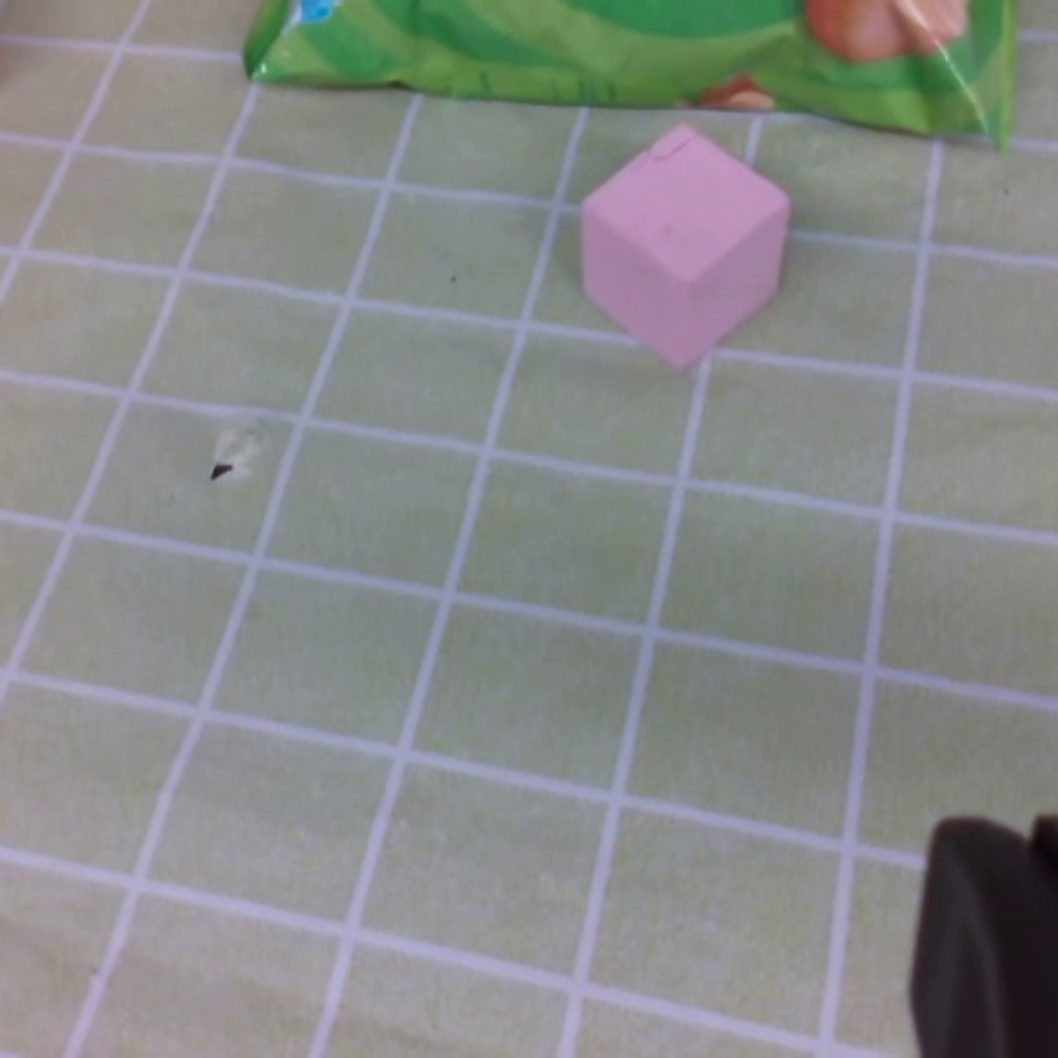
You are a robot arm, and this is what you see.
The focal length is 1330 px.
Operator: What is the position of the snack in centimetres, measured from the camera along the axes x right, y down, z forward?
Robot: (10.1, -12.3, 33.6)
